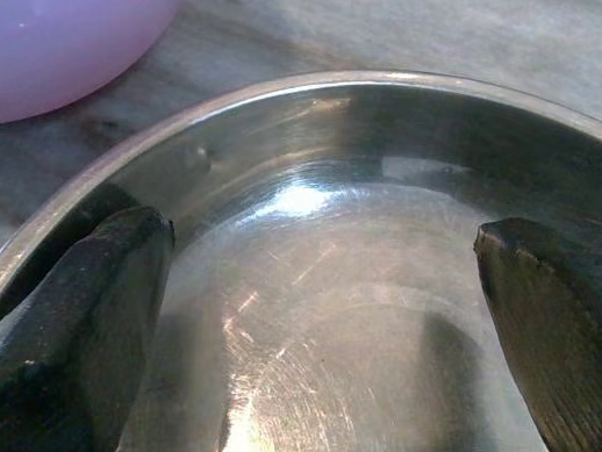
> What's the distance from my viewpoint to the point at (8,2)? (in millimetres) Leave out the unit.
80
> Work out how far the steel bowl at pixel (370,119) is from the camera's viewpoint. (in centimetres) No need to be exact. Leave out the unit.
12
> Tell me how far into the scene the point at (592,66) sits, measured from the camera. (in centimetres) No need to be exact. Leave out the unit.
17
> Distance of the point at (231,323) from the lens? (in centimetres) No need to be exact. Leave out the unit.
11
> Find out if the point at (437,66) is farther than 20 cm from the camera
no
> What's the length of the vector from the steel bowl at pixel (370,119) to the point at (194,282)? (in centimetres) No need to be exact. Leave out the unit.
6
